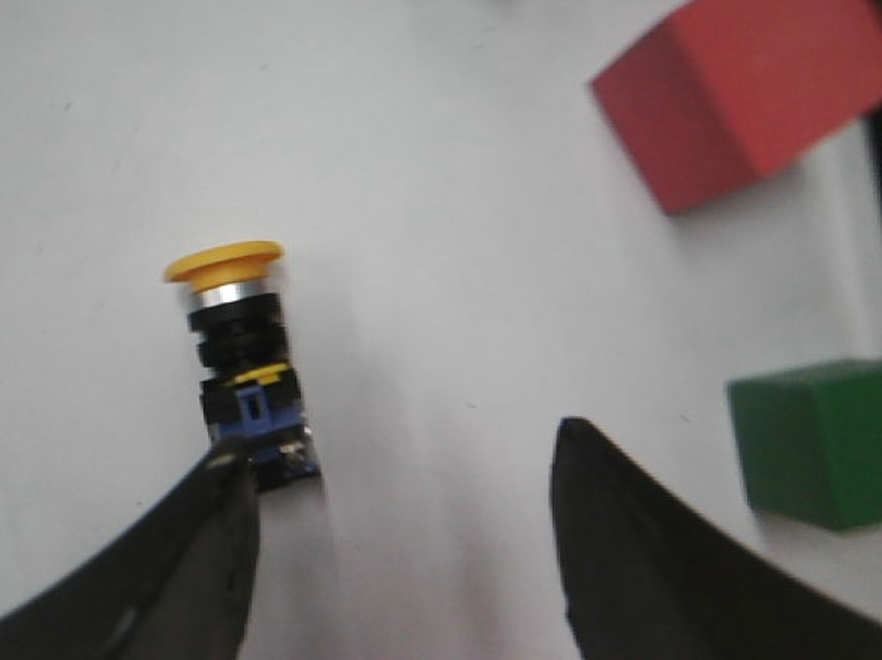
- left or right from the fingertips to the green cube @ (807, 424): right
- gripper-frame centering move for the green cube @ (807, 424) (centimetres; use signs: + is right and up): 12.8, -5.5
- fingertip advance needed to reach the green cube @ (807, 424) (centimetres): 11.1
